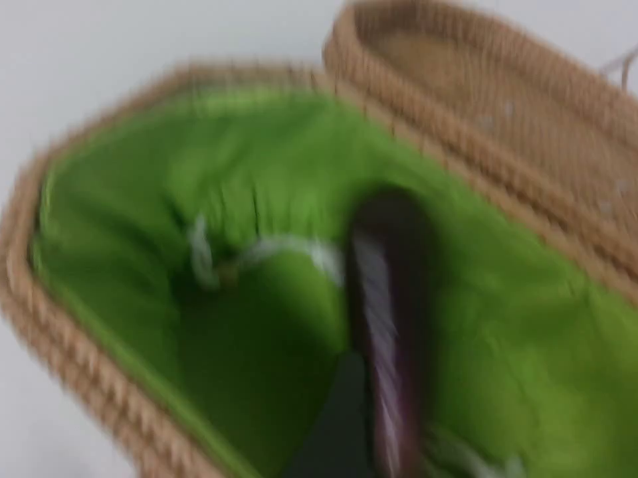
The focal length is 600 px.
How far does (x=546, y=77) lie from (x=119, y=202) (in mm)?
288

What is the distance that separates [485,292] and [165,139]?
0.550 feet

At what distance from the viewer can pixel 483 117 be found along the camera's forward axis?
36.6 centimetres

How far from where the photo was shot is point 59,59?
49.4cm

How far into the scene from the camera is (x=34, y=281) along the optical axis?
231 millimetres

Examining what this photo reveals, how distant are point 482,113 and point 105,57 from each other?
0.31 meters

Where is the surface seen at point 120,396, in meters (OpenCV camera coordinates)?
(-0.070, 0.056, 0.212)

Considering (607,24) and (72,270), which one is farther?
(607,24)

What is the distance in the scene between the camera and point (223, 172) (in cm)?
31.2

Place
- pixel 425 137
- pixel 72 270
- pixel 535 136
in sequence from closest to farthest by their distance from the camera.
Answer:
pixel 72 270
pixel 425 137
pixel 535 136

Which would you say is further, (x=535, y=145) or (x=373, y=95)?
(x=535, y=145)

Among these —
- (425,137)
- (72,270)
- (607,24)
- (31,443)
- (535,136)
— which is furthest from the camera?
(607,24)

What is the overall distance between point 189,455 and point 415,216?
5.87 inches

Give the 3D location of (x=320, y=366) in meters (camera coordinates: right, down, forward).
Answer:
(0.001, 0.068, 0.321)

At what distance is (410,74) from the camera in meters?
0.38

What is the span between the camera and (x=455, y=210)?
0.27m

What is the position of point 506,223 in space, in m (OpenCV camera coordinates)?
(0.081, -0.007, 0.262)

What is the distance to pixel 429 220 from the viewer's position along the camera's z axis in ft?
0.94

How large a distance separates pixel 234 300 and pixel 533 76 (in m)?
0.25

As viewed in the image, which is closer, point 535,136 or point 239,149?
point 239,149

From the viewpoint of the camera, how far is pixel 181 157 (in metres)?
0.30

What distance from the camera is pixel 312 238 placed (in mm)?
335

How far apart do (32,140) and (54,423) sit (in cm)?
22.0
